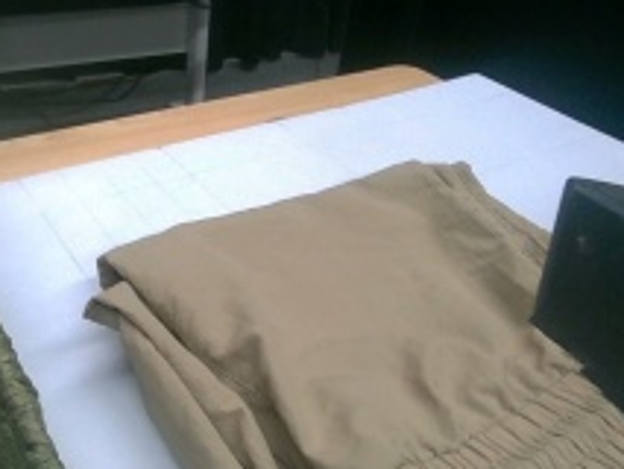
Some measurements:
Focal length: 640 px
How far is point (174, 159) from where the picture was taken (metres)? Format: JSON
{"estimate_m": 0.501}
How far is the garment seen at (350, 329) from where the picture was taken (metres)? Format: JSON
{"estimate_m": 0.350}
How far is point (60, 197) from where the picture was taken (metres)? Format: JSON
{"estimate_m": 0.431}
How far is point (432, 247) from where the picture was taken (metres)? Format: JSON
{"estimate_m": 0.437}
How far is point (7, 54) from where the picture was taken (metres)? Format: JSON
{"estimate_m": 1.574}
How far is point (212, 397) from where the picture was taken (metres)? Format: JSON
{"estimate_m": 0.283}
